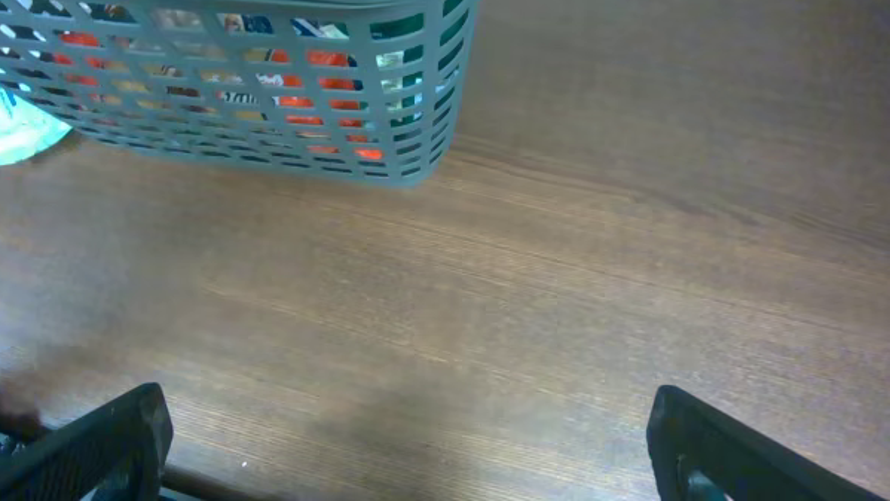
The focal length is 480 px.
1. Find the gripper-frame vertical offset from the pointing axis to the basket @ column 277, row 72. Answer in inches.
1.6 inches up
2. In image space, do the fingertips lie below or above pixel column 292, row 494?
above
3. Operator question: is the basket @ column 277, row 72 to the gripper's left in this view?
yes
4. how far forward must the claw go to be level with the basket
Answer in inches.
8.0 inches
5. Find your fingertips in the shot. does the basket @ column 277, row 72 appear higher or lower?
higher
